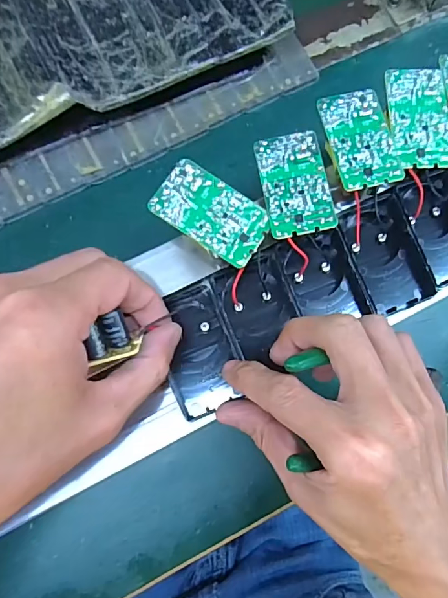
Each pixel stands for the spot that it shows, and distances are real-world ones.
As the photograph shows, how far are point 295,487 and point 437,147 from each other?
0.21 m

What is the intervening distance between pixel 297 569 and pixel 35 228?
0.38m

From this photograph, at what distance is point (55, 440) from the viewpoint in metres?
0.18

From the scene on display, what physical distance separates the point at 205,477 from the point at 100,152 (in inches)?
9.99

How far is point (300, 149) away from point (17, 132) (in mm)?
191

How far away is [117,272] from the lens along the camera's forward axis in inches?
8.08

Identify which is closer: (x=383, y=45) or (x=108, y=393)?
(x=108, y=393)

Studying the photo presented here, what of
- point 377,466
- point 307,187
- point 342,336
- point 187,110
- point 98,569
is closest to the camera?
point 377,466

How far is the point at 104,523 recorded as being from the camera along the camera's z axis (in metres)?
0.31

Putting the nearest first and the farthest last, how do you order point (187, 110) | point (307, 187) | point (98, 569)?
point (307, 187) → point (98, 569) → point (187, 110)

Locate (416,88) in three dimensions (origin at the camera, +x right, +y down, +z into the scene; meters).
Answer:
(0.119, -0.128, 0.266)

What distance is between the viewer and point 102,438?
19.8 centimetres

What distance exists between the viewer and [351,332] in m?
0.20

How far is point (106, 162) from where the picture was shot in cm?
34.8

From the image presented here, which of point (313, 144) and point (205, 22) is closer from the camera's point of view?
point (313, 144)

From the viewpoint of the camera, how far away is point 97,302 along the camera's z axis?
192mm

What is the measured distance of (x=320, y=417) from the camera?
7.55 inches

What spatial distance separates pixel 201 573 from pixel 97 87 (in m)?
0.42

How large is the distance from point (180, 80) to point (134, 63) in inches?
1.26

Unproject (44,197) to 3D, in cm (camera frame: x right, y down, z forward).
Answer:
(-12.8, -7.2, 34.8)

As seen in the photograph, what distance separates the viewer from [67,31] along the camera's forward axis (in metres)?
0.33

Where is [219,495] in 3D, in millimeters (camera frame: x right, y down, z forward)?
(-2, 145, 314)

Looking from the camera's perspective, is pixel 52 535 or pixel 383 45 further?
pixel 383 45
